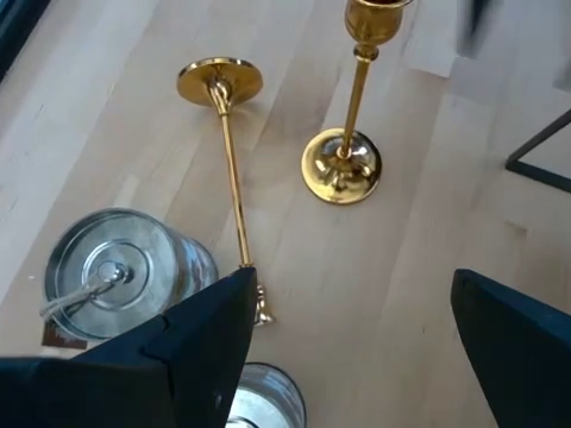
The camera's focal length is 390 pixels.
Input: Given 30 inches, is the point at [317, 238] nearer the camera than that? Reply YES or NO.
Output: YES
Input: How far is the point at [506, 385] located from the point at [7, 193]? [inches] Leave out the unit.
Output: 15.1
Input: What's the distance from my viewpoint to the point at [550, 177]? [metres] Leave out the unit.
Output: 0.306
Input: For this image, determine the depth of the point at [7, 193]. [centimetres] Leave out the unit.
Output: 33.8
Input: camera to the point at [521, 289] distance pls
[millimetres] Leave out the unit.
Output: 285
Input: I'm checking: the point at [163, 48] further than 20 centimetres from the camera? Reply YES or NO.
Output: YES
